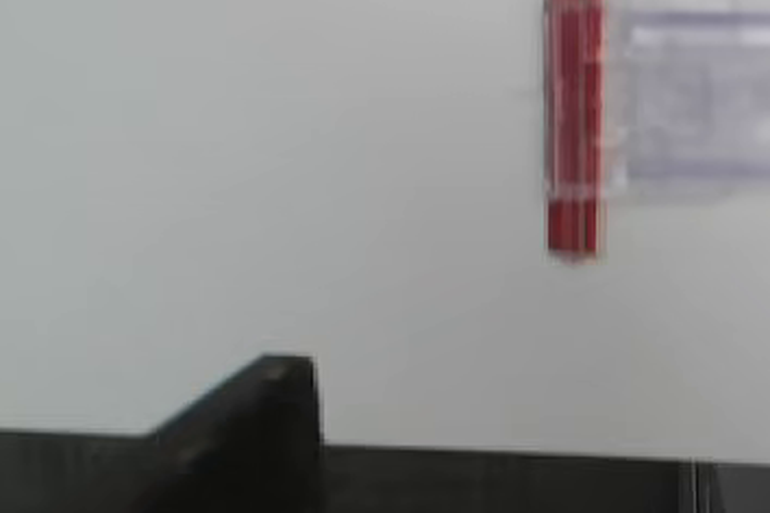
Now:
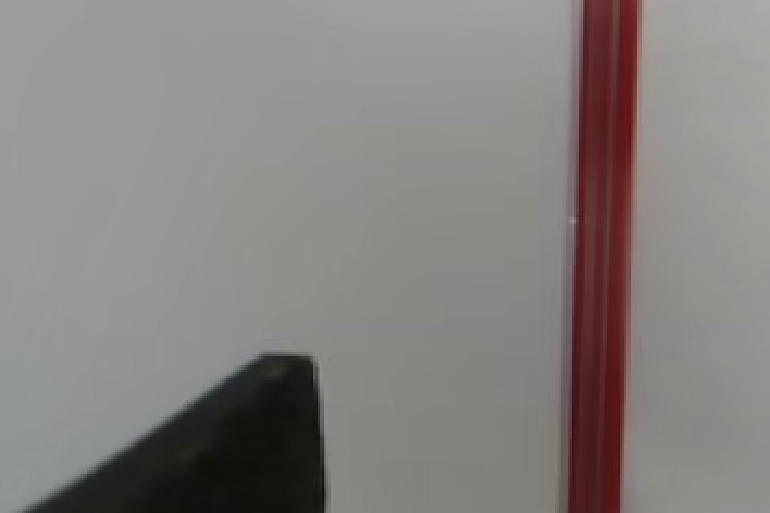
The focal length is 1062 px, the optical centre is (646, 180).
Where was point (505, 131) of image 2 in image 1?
out of view
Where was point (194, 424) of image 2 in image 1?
on the gripper
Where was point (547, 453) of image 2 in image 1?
out of view
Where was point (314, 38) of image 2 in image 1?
out of view
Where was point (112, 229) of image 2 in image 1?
out of view
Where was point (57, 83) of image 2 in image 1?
out of view
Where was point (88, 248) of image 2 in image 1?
out of view
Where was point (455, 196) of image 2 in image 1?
out of view
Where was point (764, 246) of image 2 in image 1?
out of view
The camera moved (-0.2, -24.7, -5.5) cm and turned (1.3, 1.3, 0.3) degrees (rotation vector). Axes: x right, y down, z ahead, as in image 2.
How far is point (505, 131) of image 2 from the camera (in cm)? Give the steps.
Match in image 1: out of view, so can't triangulate
Depth by eye ~ 19.6 cm
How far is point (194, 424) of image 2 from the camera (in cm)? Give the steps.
Match in image 1: it moves with the camera, so can't triangulate
Depth by eye ~ 9.8 cm
